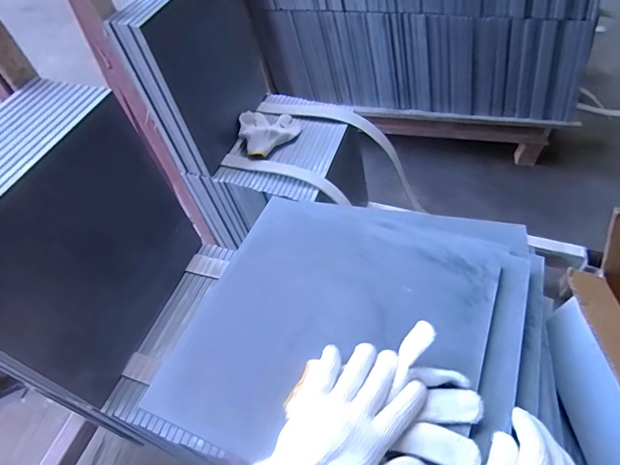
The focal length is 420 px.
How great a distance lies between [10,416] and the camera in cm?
104.9

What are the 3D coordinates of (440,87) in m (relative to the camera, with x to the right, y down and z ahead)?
(0.414, -0.459, 1.347)

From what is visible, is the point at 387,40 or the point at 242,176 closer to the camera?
the point at 242,176

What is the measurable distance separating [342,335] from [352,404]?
3.90 inches

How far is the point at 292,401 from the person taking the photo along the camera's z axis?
401 mm

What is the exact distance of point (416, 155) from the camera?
1.531m

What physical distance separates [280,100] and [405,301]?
0.695m

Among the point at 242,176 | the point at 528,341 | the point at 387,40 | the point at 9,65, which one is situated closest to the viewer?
the point at 528,341

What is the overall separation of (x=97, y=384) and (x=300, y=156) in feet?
1.856

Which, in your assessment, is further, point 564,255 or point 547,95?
point 547,95

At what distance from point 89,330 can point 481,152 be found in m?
1.434

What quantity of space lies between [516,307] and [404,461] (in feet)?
0.729

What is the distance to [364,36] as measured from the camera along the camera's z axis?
1.270m

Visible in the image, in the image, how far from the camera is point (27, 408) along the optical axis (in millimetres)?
1057

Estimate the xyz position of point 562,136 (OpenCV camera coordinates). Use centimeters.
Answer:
(94.4, -35.9, 158.5)

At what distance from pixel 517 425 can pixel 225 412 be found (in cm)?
28.4

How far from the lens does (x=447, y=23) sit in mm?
1204

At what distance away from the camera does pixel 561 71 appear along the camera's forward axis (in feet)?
4.093

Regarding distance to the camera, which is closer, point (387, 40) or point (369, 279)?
point (369, 279)

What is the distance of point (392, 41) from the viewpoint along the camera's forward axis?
1267mm

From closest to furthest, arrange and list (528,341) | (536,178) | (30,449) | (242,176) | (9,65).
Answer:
1. (528,341)
2. (9,65)
3. (242,176)
4. (30,449)
5. (536,178)

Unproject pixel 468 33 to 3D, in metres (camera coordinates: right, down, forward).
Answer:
(0.452, -0.569, 1.213)

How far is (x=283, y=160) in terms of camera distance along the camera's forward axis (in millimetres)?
901
